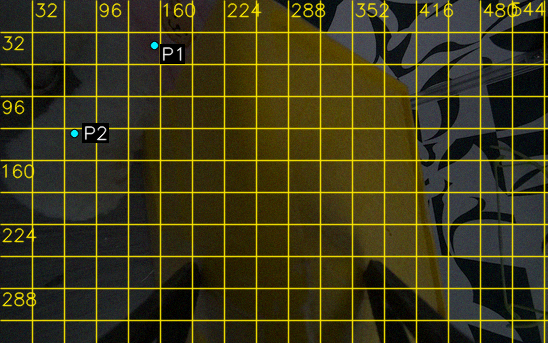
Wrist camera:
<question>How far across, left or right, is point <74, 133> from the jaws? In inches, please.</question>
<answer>5.9 to the left</answer>
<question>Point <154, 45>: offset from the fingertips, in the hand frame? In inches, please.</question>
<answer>4.3 to the left, then 3.9 up, then 5.2 forward</answer>
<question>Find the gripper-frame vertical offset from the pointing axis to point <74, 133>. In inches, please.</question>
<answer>1.7 up</answer>
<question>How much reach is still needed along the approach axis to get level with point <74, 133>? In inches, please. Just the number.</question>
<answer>2.8</answer>
